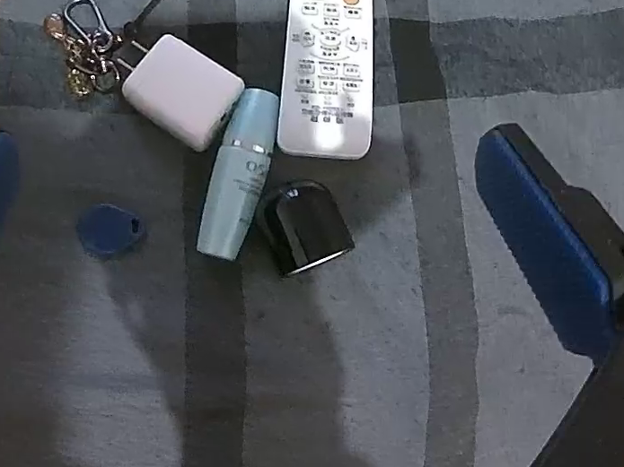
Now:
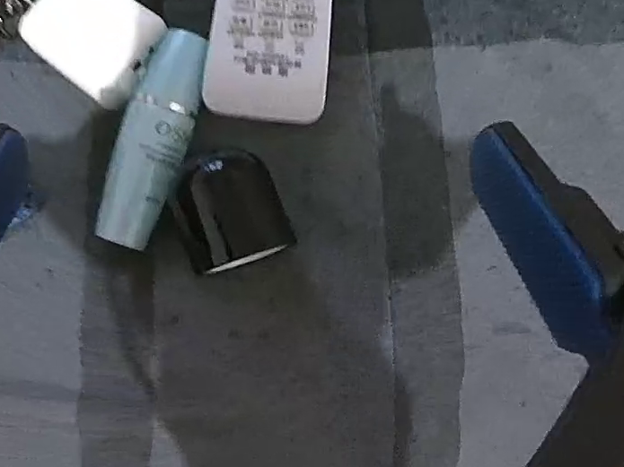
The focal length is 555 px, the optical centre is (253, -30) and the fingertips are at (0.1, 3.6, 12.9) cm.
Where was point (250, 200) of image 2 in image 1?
[323, 218]
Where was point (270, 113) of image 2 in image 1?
[330, 152]
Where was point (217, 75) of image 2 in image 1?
[289, 124]
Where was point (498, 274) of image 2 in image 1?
[502, 270]
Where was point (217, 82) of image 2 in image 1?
[289, 129]
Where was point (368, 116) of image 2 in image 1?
[400, 152]
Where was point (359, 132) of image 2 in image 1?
[394, 164]
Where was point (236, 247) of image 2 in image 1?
[312, 255]
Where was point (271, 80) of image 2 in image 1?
[330, 127]
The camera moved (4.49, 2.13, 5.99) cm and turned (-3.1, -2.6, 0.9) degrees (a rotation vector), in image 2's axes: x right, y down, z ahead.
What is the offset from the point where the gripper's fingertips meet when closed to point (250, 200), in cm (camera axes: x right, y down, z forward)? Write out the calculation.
In image 1: (323, 218)
Lens distortion: too large to triangulate
Depth by eye ≈ 17.4 cm
Right of the camera ≈ -0.1 cm
Down from the camera ≈ 7.7 cm
Offset = (right, down, depth) - fingertips = (-0.1, 7.7, 17.4) - (0.1, 3.6, 12.9) = (-0.2, 4.1, 4.5) cm
If I closed now, would that point be between the fingertips? no
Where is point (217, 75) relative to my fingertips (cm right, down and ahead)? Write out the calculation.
In image 1: (289, 124)
Lens distortion: small
Without the rotation = (289, 124) rotated by (3.1, 2.6, -0.9) degrees = (316, 92)
Disparity in x = 316 - 217 = 99 px
Pixels from centre = 316 - 253 = 63 px
Depth = (focal length * move right - pixels from centre * move ahead) / disparity = (555 * 4.49 - 63 * 5.99) / 99 = (2491.95 - 377.37) / 99 = 2114.58 / 99 = 21.4 cm
Right of the camera = (x - centre x) * depth / focal length = (217 - 253) * 21.4 / 555 = -1.4 cm
Down from the camera = (y - centre y) * depth / focal length = (75 - (-30)) * 21.4 / 555 = 4.0 cm
Offset = (right, down, depth) - fingertips = (-1.4, 4.0, 21.4) - (0.1, 3.6, 12.9) = (-1.5, 0.4, 8.5) cm
If I closed now, would that point be between the fingertips? no
